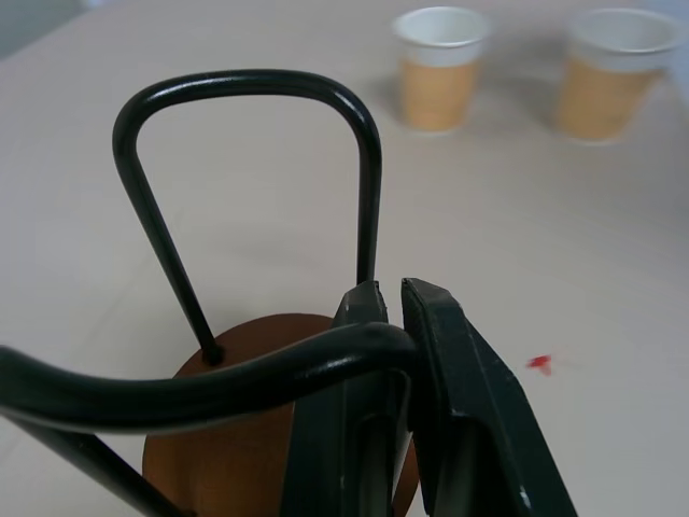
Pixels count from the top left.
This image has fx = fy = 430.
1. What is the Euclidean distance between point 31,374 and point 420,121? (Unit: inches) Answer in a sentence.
A string stretched from point 31,374 to point 420,121 would measure 13.8 inches.
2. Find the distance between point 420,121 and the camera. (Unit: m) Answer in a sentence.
The z-distance from the camera to point 420,121 is 0.365 metres.
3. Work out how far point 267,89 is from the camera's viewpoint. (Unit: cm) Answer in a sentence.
The depth of point 267,89 is 8.7 centimetres.
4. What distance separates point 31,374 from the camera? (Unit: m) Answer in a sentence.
The distance between the lens and point 31,374 is 0.060 metres.
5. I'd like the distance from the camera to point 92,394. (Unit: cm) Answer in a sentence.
Point 92,394 appears at a camera distance of 6.1 centimetres.
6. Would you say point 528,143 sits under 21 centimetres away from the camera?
no
